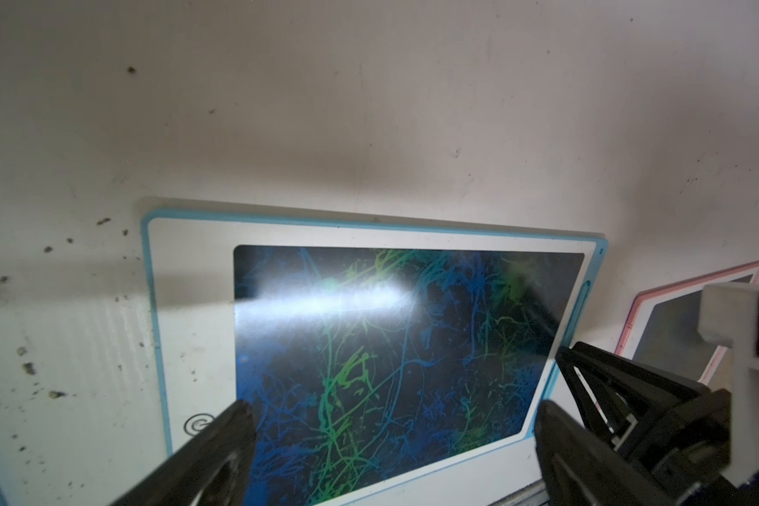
find the forward offset of the pink-framed tablet at pixel x=661, y=341 from the fingertips along the approach axis
[cm]
19.7
Say whether the arm needs to shift left or right to align with the pink-framed tablet at pixel x=661, y=341.
right
